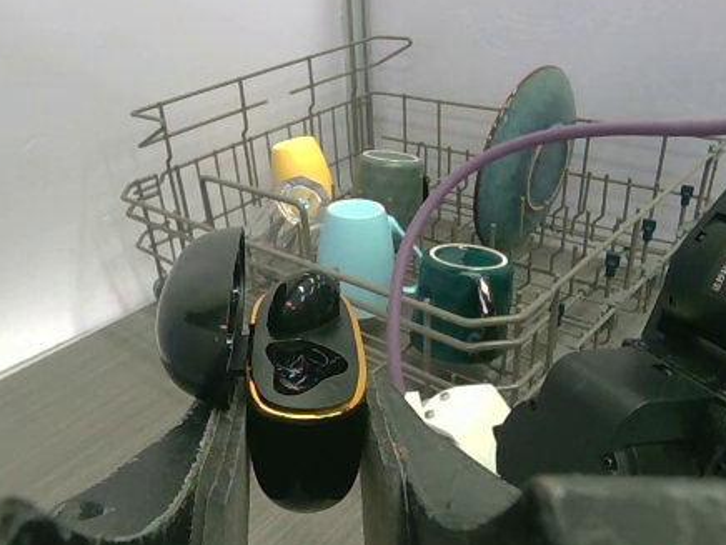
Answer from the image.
### What's the camera's distance to the case seen at (307,435)? Report lengths in centimetres.
Depth: 11.3 cm.

### please estimate depth for the point at (49,270)
Report lengths in centimetres.
Its depth is about 72.8 cm.

### Now determine: the point at (631,224) or the point at (507,165), which is farther from the camera?
It would be the point at (507,165).

### Give me the depth of the point at (606,39). Report lengths in centimetres.
Roughly 79.1 cm from the viewpoint.

### What is the distance between the camera and the point at (198,395)? Report lengths in centimetres.
It's roughly 10.9 cm from the lens.

### The point at (120,147): less than 40 cm from camera? Answer yes or no.
no

### Depth reading at the point at (212,520)? Report lengths in centimetres.
The depth is 7.9 cm.

